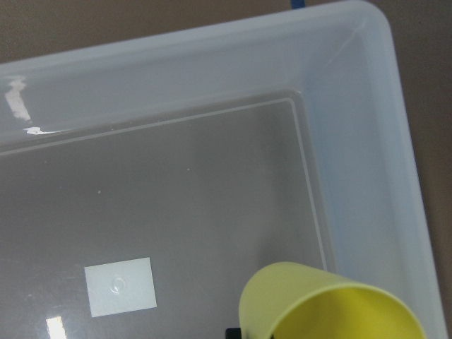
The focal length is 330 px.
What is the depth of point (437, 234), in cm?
23.9
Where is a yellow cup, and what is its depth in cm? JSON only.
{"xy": [291, 300], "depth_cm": 15.3}
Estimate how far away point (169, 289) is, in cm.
22.9
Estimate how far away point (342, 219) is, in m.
0.219
